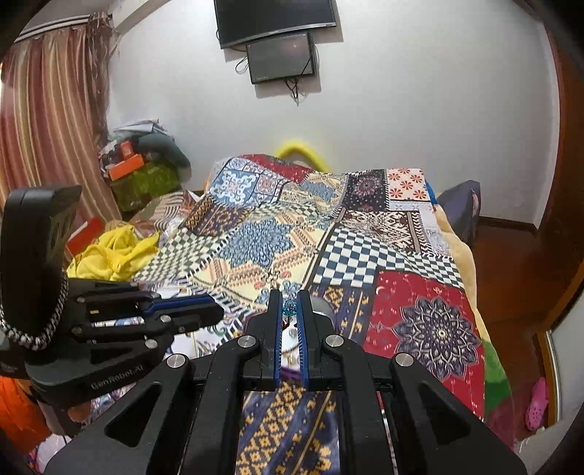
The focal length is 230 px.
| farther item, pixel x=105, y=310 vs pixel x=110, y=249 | Pixel x=110, y=249. |
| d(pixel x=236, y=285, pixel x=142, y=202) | 58.9 in. |
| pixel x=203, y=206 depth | 23.1 in. |
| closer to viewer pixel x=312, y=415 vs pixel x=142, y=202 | Pixel x=312, y=415. |
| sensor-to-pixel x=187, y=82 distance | 48.2 in. |
